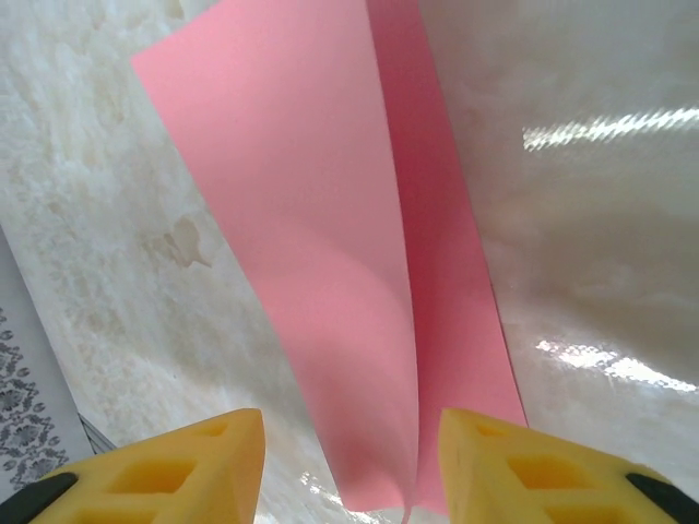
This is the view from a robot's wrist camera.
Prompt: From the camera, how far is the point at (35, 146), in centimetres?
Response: 34.5

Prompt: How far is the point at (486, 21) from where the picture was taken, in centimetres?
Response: 9.6

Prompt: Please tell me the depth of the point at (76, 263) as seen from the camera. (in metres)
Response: 0.377

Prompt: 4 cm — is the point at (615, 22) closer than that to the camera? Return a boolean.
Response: False

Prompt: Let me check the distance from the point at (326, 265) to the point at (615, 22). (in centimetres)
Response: 10.7

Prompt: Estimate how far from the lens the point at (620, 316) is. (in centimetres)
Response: 9.7

